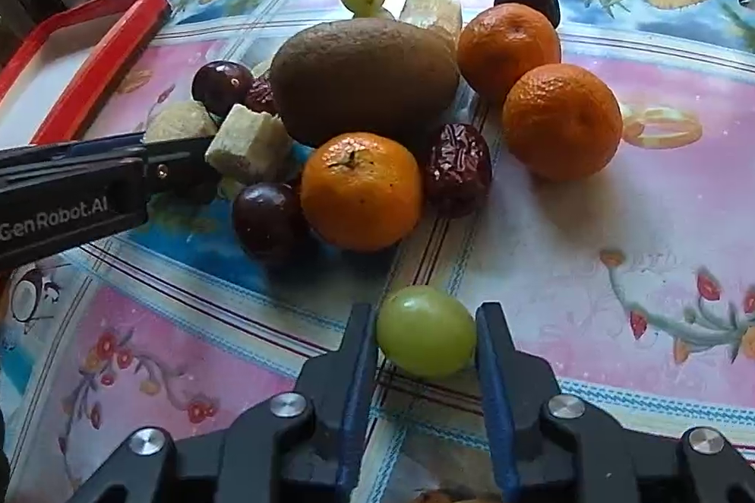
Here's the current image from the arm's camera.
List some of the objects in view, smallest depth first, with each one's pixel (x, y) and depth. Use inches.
dark purple grape: [269, 223]; 5.3 in
dried red date: [458, 172]; 5.3 in
dried red date: [260, 97]; 6.9 in
dark purple grape: [219, 86]; 7.0 in

